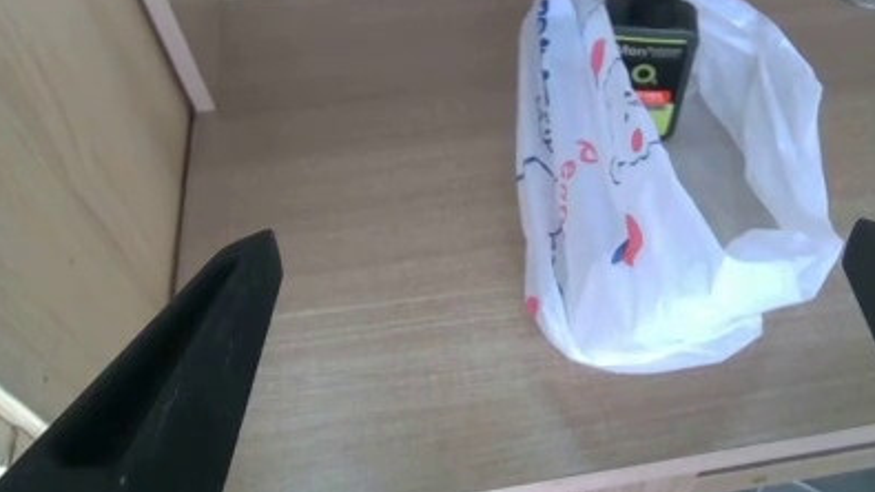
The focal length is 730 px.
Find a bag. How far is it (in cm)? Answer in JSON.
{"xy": [665, 260], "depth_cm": 32.7}
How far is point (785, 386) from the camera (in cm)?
42.0
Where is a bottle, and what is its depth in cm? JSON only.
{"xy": [652, 16], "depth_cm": 44.4}
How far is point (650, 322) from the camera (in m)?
0.332
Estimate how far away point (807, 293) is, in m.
0.338
